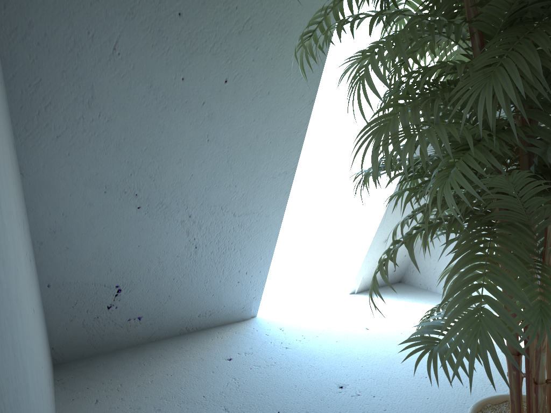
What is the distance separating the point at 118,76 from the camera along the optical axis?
1575 mm

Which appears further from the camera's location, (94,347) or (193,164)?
(94,347)

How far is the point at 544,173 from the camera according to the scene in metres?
1.02

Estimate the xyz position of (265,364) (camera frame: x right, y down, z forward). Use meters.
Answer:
(-0.05, 0.73, 2.19)

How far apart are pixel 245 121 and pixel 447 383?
1307mm

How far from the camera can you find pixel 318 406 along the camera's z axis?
1.79 meters

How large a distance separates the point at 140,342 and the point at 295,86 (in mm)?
1599

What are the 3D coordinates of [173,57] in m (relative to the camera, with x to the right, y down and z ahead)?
(-0.34, -0.50, 1.61)

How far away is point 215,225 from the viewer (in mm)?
2215

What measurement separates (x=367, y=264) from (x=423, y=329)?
195 centimetres

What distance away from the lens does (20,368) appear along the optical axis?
79 cm

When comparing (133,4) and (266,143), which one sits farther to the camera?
(266,143)

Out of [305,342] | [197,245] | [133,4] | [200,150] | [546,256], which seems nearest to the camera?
[546,256]

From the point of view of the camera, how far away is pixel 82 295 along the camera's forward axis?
2158 mm

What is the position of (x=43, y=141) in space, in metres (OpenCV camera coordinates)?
(-0.78, -0.22, 1.61)

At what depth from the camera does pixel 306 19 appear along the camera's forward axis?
172 centimetres

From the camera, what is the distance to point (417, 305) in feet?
9.28

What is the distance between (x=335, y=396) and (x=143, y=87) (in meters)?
1.35

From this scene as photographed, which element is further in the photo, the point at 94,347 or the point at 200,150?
the point at 94,347

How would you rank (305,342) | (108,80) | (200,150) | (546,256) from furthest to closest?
(305,342)
(200,150)
(108,80)
(546,256)

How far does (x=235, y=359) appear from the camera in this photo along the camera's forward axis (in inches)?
89.6

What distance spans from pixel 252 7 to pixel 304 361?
4.97 feet

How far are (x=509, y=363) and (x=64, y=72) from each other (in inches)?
58.6
